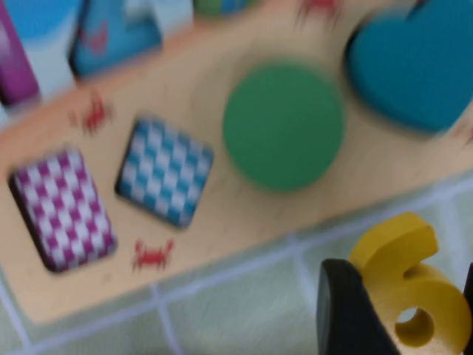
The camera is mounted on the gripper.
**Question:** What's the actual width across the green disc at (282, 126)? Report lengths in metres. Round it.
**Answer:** 0.03 metres

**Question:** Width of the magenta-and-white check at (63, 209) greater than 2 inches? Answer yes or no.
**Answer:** No

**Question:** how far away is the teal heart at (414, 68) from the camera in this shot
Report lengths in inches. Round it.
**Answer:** 5 inches

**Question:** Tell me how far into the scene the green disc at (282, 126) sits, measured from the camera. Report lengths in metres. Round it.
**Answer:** 0.12 metres

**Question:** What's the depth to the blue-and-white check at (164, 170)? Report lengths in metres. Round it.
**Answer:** 0.13 metres

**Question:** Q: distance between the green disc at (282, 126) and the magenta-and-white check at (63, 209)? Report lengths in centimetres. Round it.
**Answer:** 7 centimetres

